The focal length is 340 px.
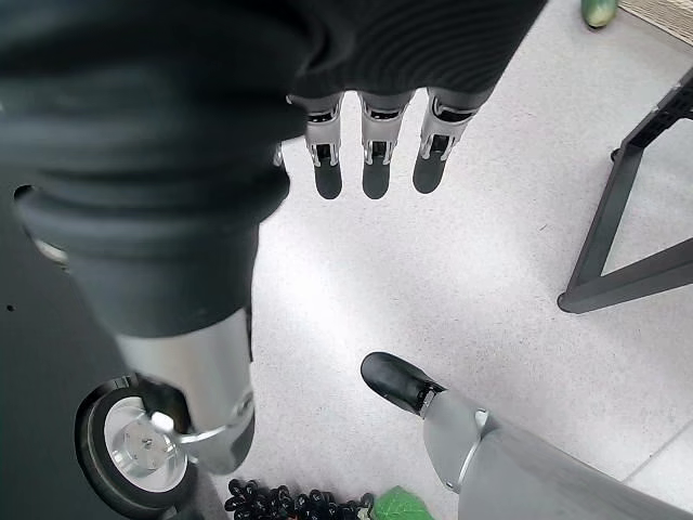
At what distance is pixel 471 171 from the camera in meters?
0.660

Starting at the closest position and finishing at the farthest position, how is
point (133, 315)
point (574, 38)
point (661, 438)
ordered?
point (133, 315), point (661, 438), point (574, 38)

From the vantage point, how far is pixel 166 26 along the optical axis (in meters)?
0.042

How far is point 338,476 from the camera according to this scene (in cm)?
53.8

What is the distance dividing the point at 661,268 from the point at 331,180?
0.356m

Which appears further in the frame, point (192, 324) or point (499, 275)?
point (499, 275)

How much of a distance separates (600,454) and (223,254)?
2.131 ft

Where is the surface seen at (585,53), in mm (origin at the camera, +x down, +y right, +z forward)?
(-457, 521, 691)

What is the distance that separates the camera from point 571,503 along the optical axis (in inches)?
7.52

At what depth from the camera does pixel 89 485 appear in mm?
407

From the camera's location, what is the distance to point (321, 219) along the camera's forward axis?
0.687 metres

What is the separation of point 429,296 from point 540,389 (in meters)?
0.217

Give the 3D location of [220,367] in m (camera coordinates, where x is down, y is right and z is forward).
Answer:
(0.020, -0.024, 0.076)

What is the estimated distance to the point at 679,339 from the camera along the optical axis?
520mm

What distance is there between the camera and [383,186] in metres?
0.199

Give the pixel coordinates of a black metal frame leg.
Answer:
(632, 280)

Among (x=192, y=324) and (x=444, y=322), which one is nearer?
(x=192, y=324)

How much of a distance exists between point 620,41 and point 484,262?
1.845 feet
